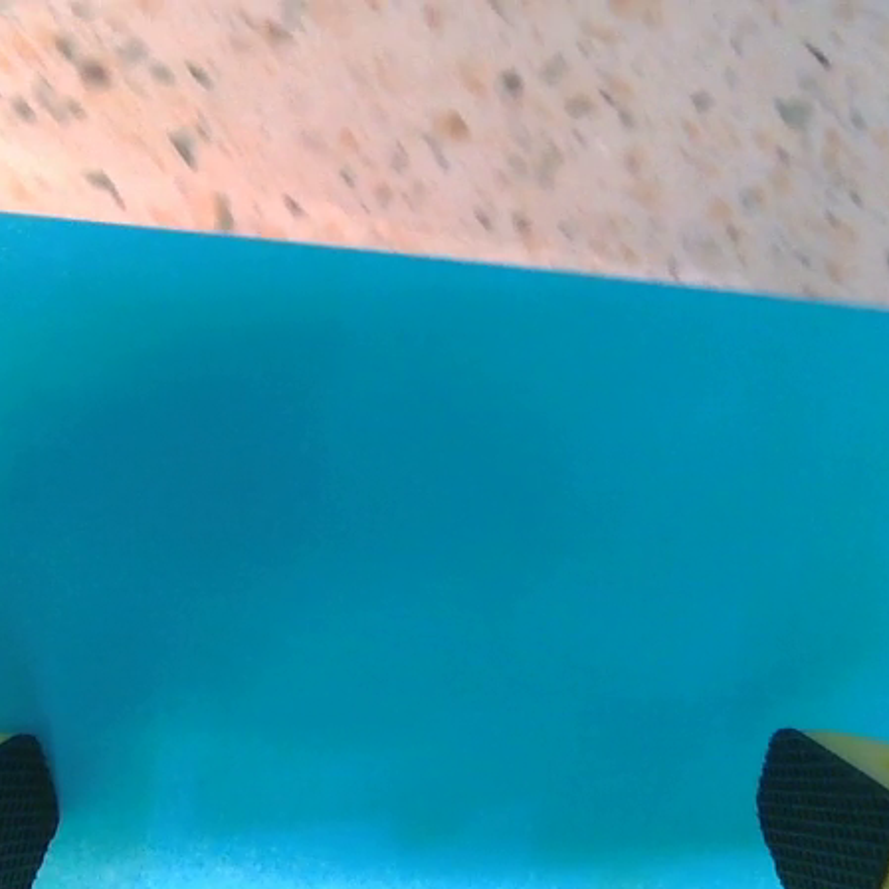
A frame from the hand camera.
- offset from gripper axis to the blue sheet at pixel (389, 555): 0.1 inches left / 0.9 inches up
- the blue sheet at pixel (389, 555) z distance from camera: 3.8 inches
